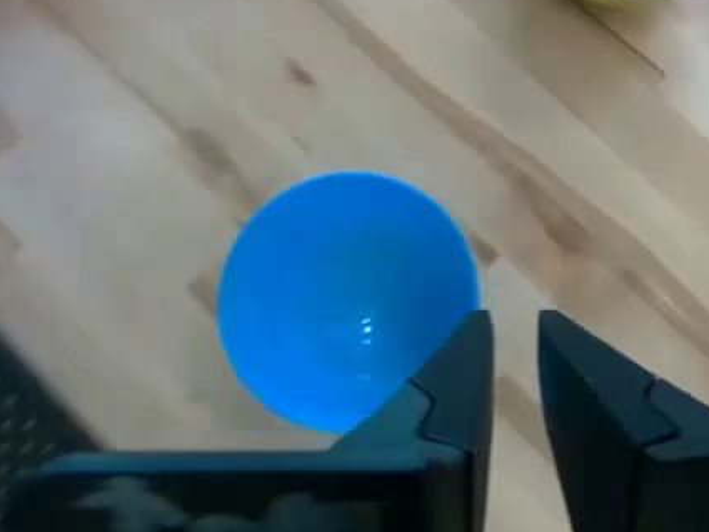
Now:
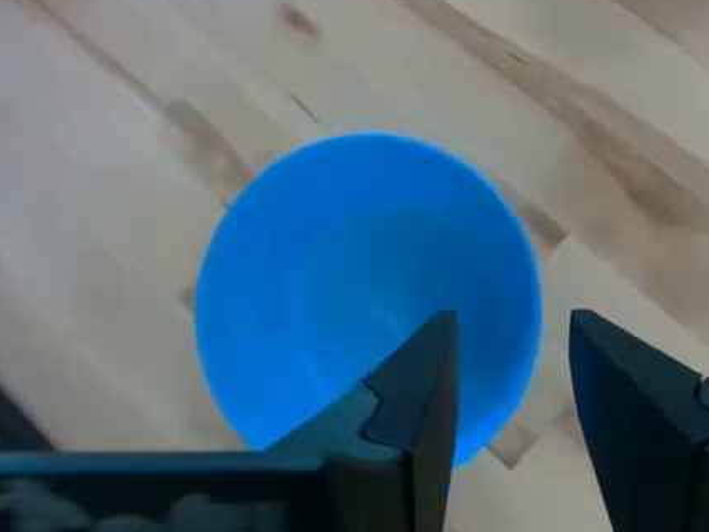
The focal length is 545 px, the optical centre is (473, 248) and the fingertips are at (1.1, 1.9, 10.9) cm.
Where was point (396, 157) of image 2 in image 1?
[380, 194]
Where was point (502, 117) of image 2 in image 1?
[457, 165]
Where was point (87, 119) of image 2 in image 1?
[113, 136]
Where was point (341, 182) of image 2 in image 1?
[336, 207]
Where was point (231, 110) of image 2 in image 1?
[241, 142]
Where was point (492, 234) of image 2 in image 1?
[446, 251]
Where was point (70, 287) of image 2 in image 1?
[90, 276]
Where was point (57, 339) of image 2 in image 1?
[75, 319]
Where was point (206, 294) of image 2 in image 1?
[230, 288]
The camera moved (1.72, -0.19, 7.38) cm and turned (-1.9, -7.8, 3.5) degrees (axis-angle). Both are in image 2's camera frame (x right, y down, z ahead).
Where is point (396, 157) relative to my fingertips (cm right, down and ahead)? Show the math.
Same point in image 1: (380, 194)
Lens distortion: small
With the camera's turn undone = (380, 194) rotated by (1.9, 7.8, -3.5) degrees = (451, 180)
Shift in x = 451 − 396 = 55 px
Pixels from centre = 451 − 473 = -22 px
Depth = (focal length × move right − pixels from centre × move ahead) / shift = (545 × 1.72 − (-22) × 7.38) / 55 = (937.4 − (-162.36)) / 55 = 1099.76 / 55 = 20.0 cm
Right of the camera = (x − centre x) × depth / focal length = (396 − 473) × 20.0 / 545 = -2.8 cm
Down from the camera = (y − centre y) × depth / focal length = (157 − 248) × 20.0 / 545 = -3.3 cm
Offset = (right, down, depth) − fingertips = (-2.8, -3.3, 20.0) − (1.1, 1.9, 10.9) = (-3.9, -5.2, 9.1) cm
Is that point where the fingertips would close? no
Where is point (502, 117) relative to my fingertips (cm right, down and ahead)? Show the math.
Same point in image 1: (457, 165)
Lens distortion: small
With the camera's turn undone = (457, 165) rotated by (1.9, 7.8, -3.5) degrees = (526, 145)
Shift in y = 145 − 117 = 28 px
Pixels from centre = 145 − 248 = -103 px
Depth = (focal length × move down − pixels from centre × move ahead) / shift = (545 × (-0.19) − (-103) × 7.38) / 28 = (-103.55 − (-760.14)) / 28 = 656.59 / 28 = 23.4 cm
Right of the camera = (x − centre x) × depth / focal length = (502 − 473) × 23.4 / 545 = 1.2 cm
Down from the camera = (y − centre y) × depth / focal length = (117 − 248) × 23.4 / 545 = -5.6 cm
Offset = (right, down, depth) − fingertips = (1.2, -5.6, 23.4) − (1.1, 1.9, 10.9) = (0.1, -7.5, 12.5) cm
Is that point where the fingertips would close? no
